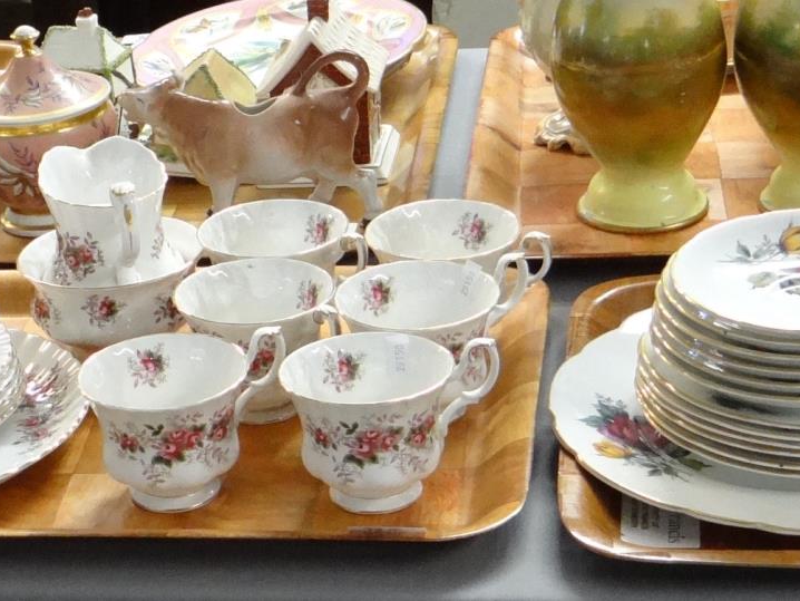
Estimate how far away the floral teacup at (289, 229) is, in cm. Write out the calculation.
Opposite edges: (198, 229), (361, 236)
Real span ≈ 12.6 cm
Span in pixels = √((361 − 198)² + (236 − 229)²) = 163 px
Focal length ≈ 1790 px
Depth = focal length × real span ÷ span in pixels = 1790 × 12.6 ÷ 163 = 138.4 cm
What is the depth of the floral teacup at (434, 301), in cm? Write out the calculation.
Opposite edges: (332, 295), (536, 282)
Real span ≈ 14.0 cm
Span in pixels = √((536 − 332)² + (295 − 282)²) = 204 px
Depth = focal length × real span ÷ span in pixels = 1790 × 14.0 ÷ 204 = 122.8 cm
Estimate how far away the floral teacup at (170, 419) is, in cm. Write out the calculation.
Opposite edges: (82, 363), (277, 363)
Real span ≈ 11.8 cm
Span in pixels = 277 − 82 = 195 px
Depth = focal length × real span ÷ span in pixels = 1790 × 11.8 ÷ 195 = 108.3 cm
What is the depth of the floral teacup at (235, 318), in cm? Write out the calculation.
Opposite edges: (257, 257), (257, 424)
Real span ≈ 11.6 cm
Span in pixels = 424 − 257 = 167 px
Depth = focal length × real span ÷ span in pixels = 1790 × 11.6 ÷ 167 = 124.3 cm
